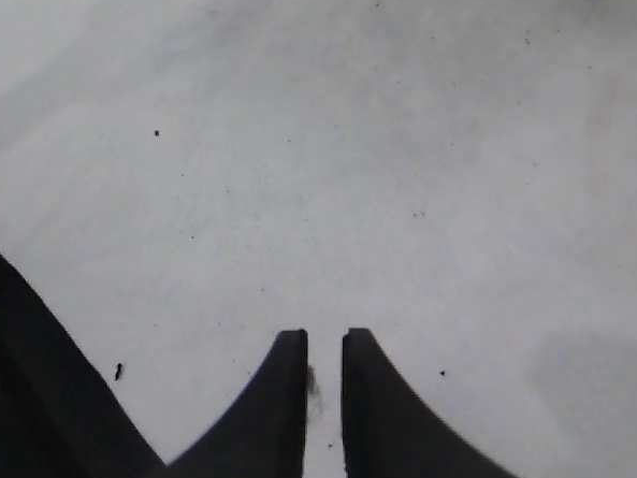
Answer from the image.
Tell me the distance from the viewpoint to point 448,16.
(A) 26.1 centimeters (B) 108.3 centimeters (C) 220.8 centimeters (D) 53.1 centimeters
Answer:
(A)
Say the depth of point 91,452.
(A) 55.1 centimeters (B) 26.8 centimeters
Answer:
(B)
Say the depth of point 305,15.
(A) 30.0 centimeters (B) 17.3 centimeters (C) 5.7 centimeters (D) 10.0 centimeters
Answer:
(A)
Depth comparison between point 478,375 and point 85,102: which is farther?
(A) point 478,375 (B) point 85,102
Answer:
(B)
Calculate the distance from point 448,16 to point 91,452.
(A) 59.2 centimeters (B) 28.1 centimeters (C) 124.7 centimeters
Answer:
(B)
Say how far point 478,375 is from point 33,301.
(A) 25.6 centimeters (B) 12.2 centimeters (C) 2.8 centimeters (D) 5.8 centimeters
Answer:
(A)
Not the pixel distance, the real one: how far is point 305,15 from point 85,102?
(A) 51.3 centimeters (B) 29.1 centimeters (C) 9.3 centimeters (D) 16.5 centimeters
Answer:
(D)
Quick one: depth of point 33,301?
(A) 115.5 centimeters (B) 31.6 centimeters (C) 16.5 centimeters (D) 60.4 centimeters
Answer:
(B)
